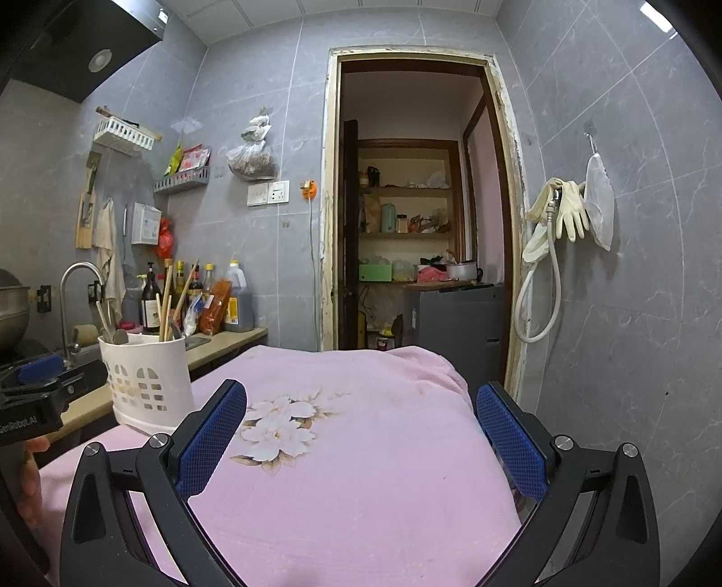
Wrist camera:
whether pixel [258, 457] is farther from the viewer than pixel [438, 160]
A: No
B: Yes
Answer: A
Measure the straight-line distance from pixel [518, 151] to pixel [438, 160].
A: 3.187 metres
B: 6.868 metres
C: 0.686 metres
D: 1.478 metres
Answer: D
Tell me how far into the scene pixel [418, 176] sits, measured from the camera.
A: 2.180 metres
B: 3.834 metres
C: 0.705 metres
D: 1.240 metres
Answer: A
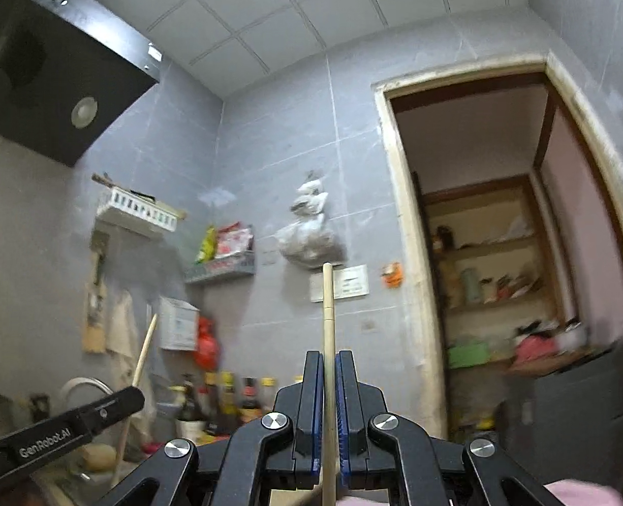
whether pixel [224, 294] is farther from the viewer than pixel [381, 179]
A: Yes
B: No
Answer: A
Measure the straight-line distance from pixel [468, 434] to pixel [447, 281].
A: 0.546 metres
B: 1.033 metres
C: 0.289 metres
D: 1.955 metres
Answer: B
Tell me how far into the scene pixel [313, 295] sits, measured from the camera.
A: 1.773 metres
B: 0.928 metres
Answer: B
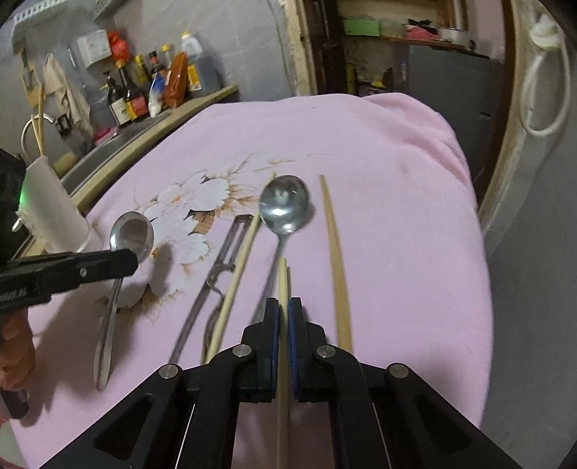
whether pixel [123, 368] is farther from the viewer than pixel [306, 434]
A: No
B: Yes
Answer: B
Measure the straight-line distance from pixel [435, 382] to pixel [123, 368].
A: 0.134 metres
B: 0.195 metres
Answer: B
Tell me how far into the scene pixel [194, 240] sits, measured from the camera.
A: 0.111 metres
B: 0.322 metres
C: 0.549 metres
D: 0.189 metres
Answer: D
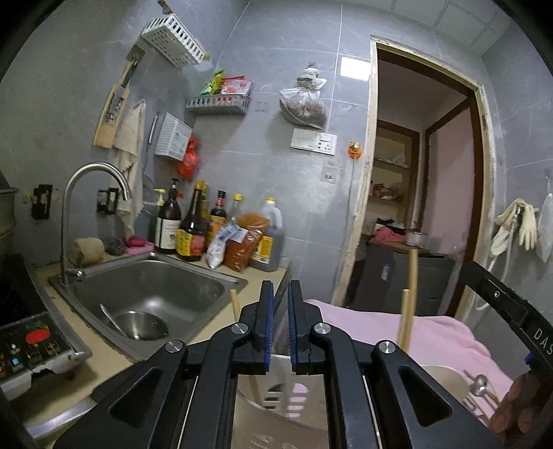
whether pixel [279, 250] is farther from the viewer than pixel [387, 201]
A: Yes
B: No
Answer: B
Measure the straight-line distance from pixel [387, 201] to pixel [374, 287].
A: 0.752 metres
B: 1.084 metres
C: 2.253 metres
D: 1.563 metres
Answer: B
Tell me how far into the scene pixel [260, 346] sits, measured from the camera.
A: 0.035 metres
B: 0.071 metres
C: 0.145 metres
D: 0.017 metres
Answer: B
